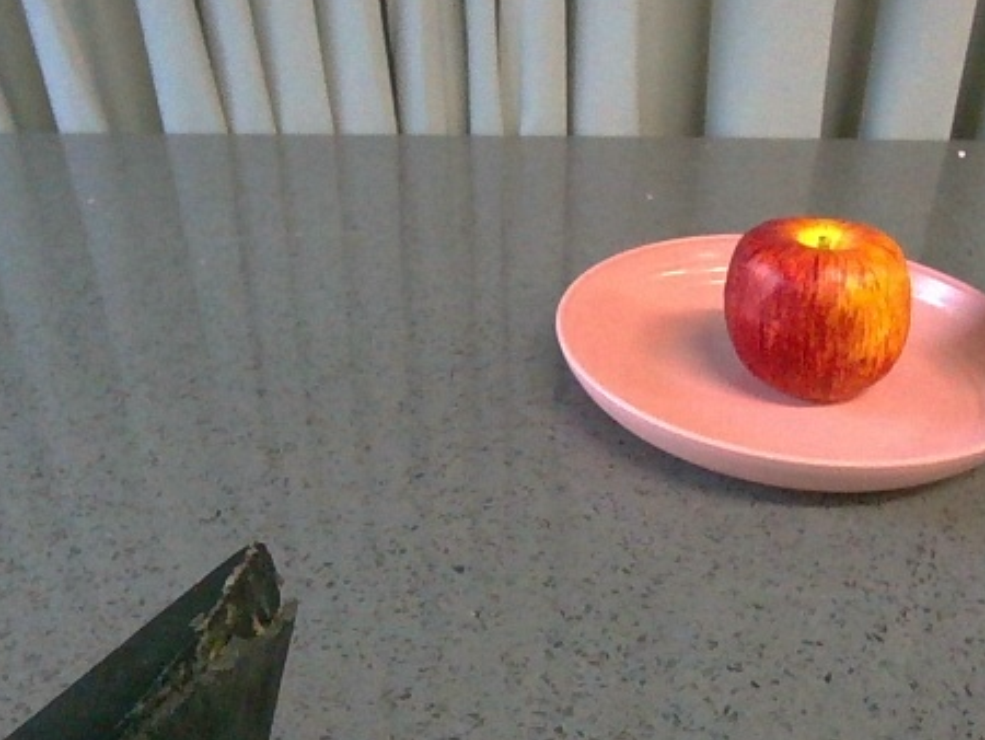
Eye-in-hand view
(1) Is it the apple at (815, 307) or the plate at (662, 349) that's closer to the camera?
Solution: apple
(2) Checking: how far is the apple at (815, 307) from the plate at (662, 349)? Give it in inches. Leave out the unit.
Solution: 3.3
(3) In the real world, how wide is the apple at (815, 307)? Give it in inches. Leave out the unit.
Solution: 2.6
